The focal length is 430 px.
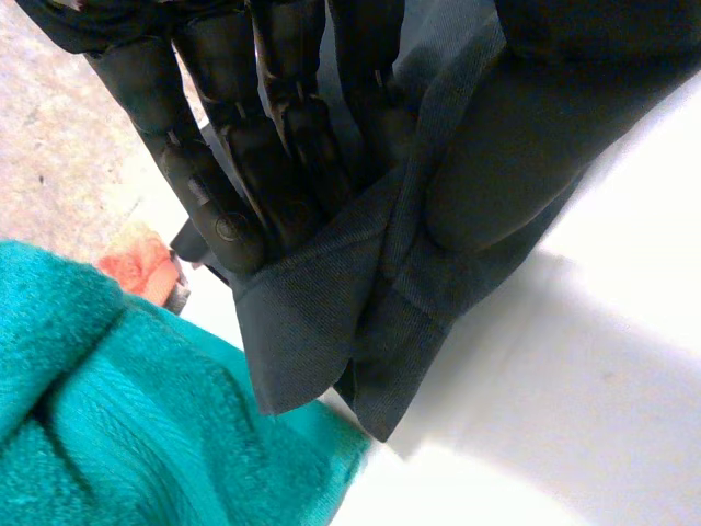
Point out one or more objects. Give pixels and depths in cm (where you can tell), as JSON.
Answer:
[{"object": "teal towel", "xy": [110, 415], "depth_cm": 17.3}, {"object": "dark cloth", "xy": [318, 318]}]

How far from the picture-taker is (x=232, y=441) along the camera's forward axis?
16.7 centimetres

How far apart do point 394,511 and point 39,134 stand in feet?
1.829

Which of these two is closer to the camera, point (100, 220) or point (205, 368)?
point (205, 368)

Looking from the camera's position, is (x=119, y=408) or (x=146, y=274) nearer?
(x=119, y=408)

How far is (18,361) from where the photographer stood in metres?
0.173

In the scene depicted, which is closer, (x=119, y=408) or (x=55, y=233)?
(x=119, y=408)

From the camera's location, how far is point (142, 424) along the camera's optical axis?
17.3 centimetres

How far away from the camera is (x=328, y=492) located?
0.470ft

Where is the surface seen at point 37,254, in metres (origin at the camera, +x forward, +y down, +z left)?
(0.201, -0.006, 0.148)

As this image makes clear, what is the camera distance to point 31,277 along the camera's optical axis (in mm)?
192

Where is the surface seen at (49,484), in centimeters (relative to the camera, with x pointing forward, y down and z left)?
(15.2, 7.8, 10.8)

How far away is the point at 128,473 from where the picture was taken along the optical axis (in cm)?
16.1

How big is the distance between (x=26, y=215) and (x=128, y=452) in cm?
45.7

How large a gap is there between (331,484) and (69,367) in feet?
0.404

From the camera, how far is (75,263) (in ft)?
0.670

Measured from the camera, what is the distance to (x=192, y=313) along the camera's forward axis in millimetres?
278

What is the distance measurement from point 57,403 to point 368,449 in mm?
130
